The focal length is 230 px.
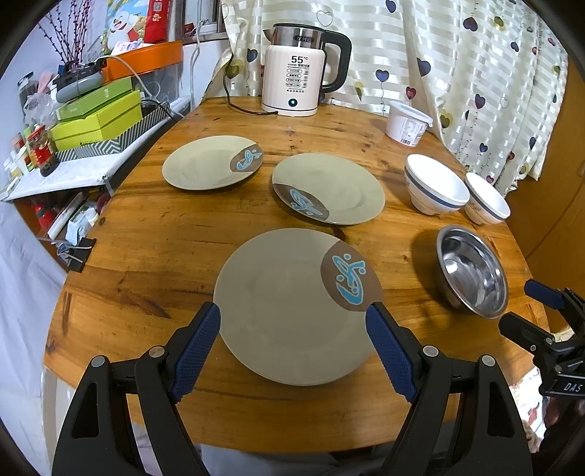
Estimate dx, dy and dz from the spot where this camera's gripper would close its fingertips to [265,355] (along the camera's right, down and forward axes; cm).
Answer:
(-1.9, 4.9, 2.5)

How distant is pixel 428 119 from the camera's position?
1.309ft

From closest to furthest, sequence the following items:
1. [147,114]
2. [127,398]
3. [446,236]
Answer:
1. [127,398]
2. [446,236]
3. [147,114]

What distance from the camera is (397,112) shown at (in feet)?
1.34

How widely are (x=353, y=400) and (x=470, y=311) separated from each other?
0.14m

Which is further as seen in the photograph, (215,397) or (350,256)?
(350,256)

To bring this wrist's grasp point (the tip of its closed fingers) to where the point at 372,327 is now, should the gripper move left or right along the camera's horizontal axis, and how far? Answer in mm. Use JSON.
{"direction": "right", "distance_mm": 42}

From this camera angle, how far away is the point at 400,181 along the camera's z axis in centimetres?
34.5

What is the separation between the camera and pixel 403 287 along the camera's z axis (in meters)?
0.22

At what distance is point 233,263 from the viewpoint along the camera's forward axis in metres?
0.20

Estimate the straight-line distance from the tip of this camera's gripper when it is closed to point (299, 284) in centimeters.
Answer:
7.4

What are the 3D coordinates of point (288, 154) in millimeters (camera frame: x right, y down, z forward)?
(-3, -150, 352)

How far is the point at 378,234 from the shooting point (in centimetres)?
26.0

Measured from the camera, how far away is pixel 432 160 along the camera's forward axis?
29.5 centimetres

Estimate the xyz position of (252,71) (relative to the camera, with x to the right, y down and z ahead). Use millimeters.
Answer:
(-115, -519, 515)

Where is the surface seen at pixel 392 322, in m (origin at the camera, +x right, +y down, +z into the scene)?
(0.047, 0.035, 0.091)

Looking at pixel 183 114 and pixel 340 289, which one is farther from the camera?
pixel 183 114

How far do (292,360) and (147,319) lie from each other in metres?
0.14

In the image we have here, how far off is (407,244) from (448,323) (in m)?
0.11

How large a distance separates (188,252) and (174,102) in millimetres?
625

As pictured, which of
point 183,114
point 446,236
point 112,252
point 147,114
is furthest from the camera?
point 183,114

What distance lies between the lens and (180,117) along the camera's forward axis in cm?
53.0

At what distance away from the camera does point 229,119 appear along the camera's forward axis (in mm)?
436

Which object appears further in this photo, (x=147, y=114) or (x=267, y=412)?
(x=147, y=114)

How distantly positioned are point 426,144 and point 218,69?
2.061 feet

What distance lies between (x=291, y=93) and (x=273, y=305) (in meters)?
0.47

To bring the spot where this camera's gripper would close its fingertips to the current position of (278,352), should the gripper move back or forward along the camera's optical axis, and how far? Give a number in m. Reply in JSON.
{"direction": "forward", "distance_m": 0.030}
